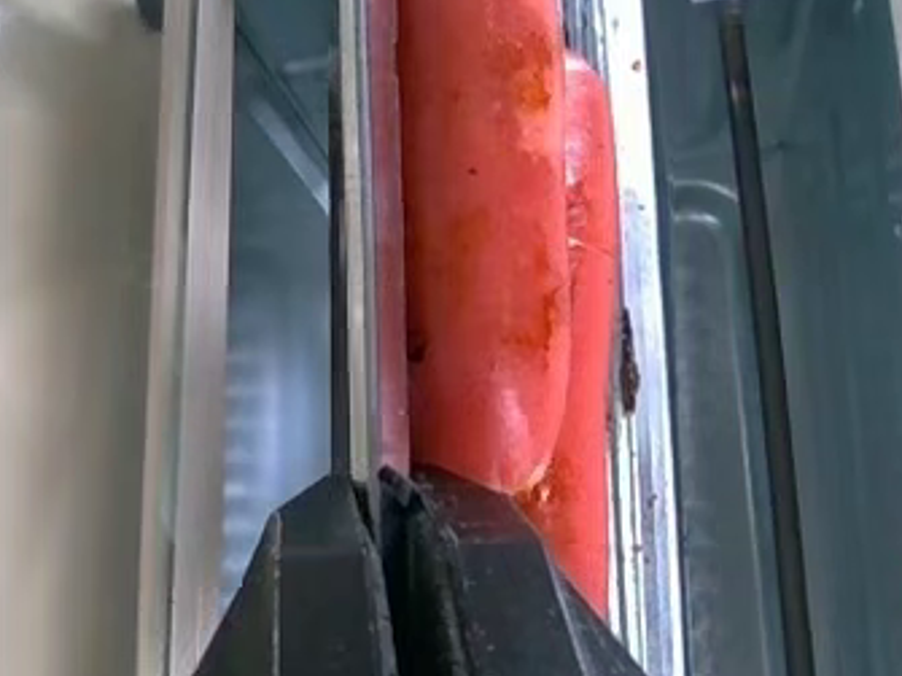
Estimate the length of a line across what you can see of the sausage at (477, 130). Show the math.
Physical size ≈ 1.6 cm
Endpoints: (401, 133), (562, 128)
Size in the image = √((562 − 401)² + (133 − 128)²) = 161 px
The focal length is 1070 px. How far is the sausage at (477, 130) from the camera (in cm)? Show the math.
Depth = focal length × physical size / size in the image = 1070 × 1.6 / 161 = 10.6 cm
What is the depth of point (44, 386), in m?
0.260
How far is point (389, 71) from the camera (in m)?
0.103
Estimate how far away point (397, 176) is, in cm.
10.2
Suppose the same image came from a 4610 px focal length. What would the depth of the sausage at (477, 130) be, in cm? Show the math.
Depth = focal length × physical size / size in the image = 4610 × 1.6 / 161 = 45.8 cm
